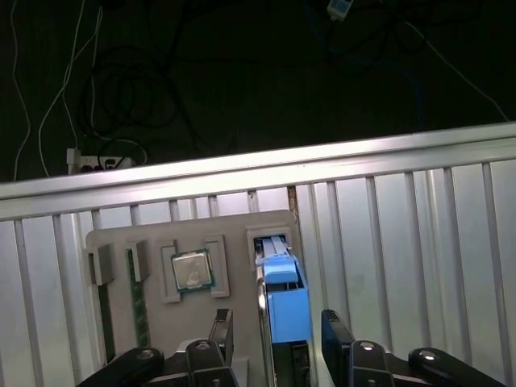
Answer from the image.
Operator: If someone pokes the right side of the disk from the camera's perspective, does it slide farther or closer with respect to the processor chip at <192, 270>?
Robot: closer
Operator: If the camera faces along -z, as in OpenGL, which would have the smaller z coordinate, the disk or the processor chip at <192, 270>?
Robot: the processor chip
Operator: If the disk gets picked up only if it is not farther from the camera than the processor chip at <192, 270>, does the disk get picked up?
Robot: yes
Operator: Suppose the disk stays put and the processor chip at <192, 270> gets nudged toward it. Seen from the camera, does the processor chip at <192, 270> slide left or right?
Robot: right
